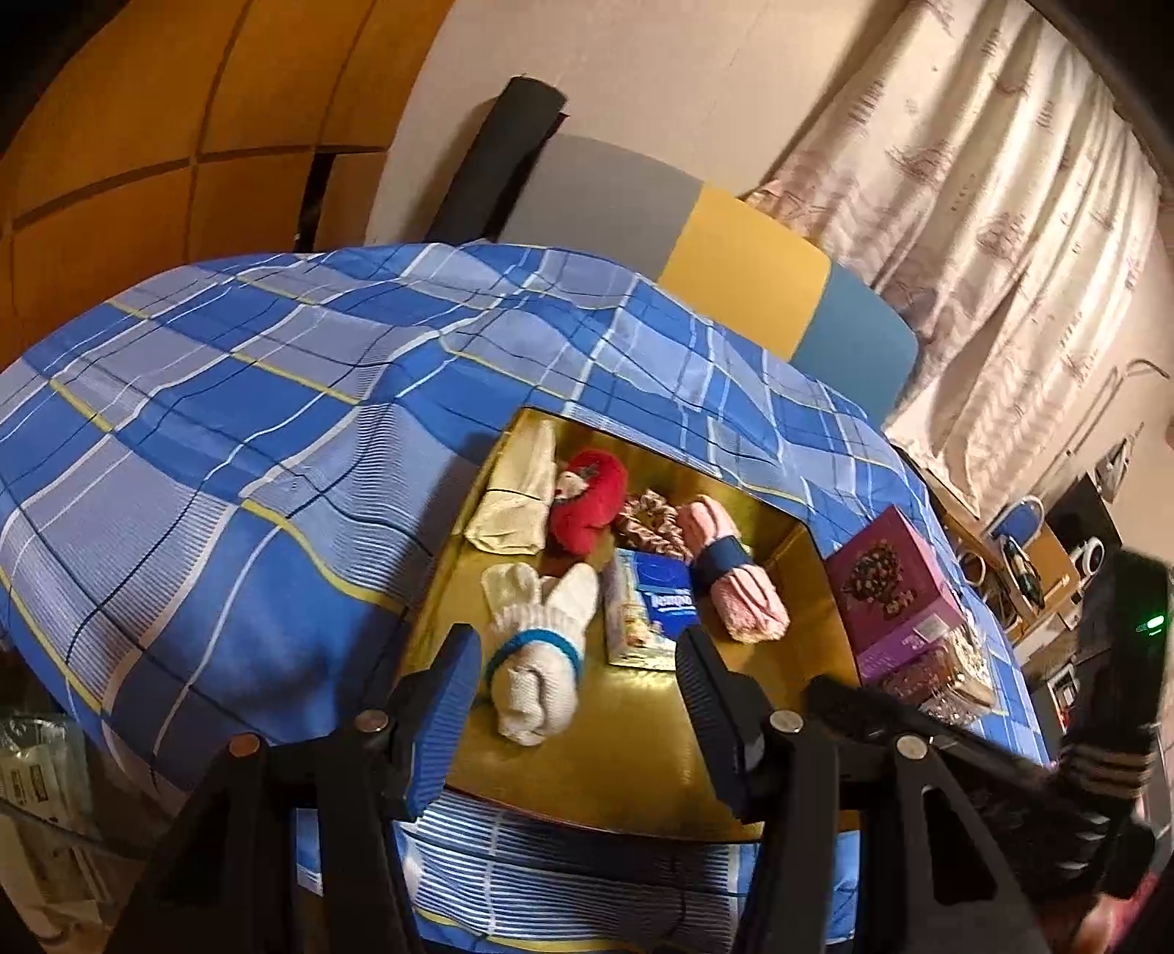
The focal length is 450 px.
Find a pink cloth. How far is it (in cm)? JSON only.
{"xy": [748, 604], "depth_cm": 28.8}
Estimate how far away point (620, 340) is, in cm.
63.1
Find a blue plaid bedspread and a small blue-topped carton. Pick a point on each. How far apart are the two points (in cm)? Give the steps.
Blue plaid bedspread: pixel (242, 455), depth ≈ 25.0 cm
Small blue-topped carton: pixel (650, 607), depth ≈ 25.9 cm
Offset in the image plane ≈ 29.2 cm
Depth offset = 25.9 − 25.0 = 0.9 cm
Total distance = √(offset in the image plane² + depth offset²) = √(29.2² + 0.9²) = 29.2 cm
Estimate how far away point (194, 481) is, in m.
0.220
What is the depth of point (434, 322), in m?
0.481
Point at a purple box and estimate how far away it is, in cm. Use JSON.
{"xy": [894, 597], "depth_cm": 26.1}
